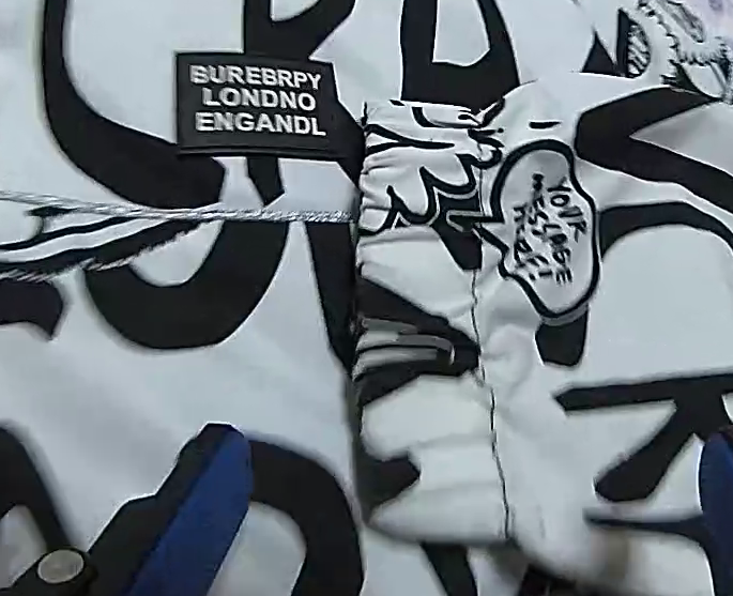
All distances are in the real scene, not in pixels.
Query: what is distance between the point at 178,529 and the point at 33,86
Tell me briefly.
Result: Roughly 10.7 cm in a straight line.
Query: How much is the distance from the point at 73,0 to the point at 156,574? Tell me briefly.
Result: About 13.4 cm.
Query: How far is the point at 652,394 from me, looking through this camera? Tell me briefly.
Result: Somewhere near 14.8 cm.
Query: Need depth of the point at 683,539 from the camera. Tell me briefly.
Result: Depth: 12.9 cm.
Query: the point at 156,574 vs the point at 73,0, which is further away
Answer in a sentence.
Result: The farther one is the point at 73,0.
